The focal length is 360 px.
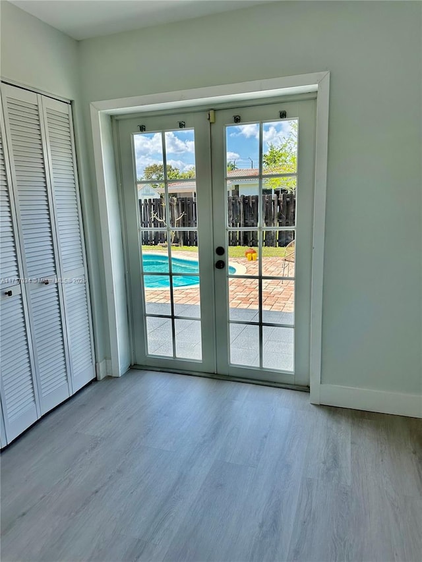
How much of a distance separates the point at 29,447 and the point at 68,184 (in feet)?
5.69

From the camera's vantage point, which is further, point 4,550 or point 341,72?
point 341,72

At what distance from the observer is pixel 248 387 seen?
8.84ft

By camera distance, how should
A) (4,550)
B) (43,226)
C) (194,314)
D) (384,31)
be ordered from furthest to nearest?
(194,314)
(43,226)
(384,31)
(4,550)

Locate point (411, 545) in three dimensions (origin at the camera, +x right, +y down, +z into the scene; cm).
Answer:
(81, 108, 144)

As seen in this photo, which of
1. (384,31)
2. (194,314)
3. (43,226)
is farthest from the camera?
(194,314)

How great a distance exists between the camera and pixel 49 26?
7.50 feet

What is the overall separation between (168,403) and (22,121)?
2.05m

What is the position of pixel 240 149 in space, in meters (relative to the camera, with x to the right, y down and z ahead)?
(0.20, -0.92, 2.48)

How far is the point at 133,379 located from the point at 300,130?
7.30ft

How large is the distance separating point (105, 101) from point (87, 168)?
1.62ft

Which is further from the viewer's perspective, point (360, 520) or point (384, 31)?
point (384, 31)

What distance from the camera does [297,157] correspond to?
2365 mm

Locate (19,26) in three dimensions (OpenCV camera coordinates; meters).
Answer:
(-1.12, -1.49, 2.07)

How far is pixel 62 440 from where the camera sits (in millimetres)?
2164

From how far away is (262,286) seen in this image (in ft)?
8.59

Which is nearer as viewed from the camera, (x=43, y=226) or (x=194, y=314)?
(x=43, y=226)

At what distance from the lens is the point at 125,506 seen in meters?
1.67

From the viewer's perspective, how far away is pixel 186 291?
9.29 ft

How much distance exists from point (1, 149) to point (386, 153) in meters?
2.21

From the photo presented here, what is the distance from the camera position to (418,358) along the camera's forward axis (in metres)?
2.22

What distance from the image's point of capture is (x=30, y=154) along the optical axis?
2.20 metres

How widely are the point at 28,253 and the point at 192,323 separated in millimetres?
1294
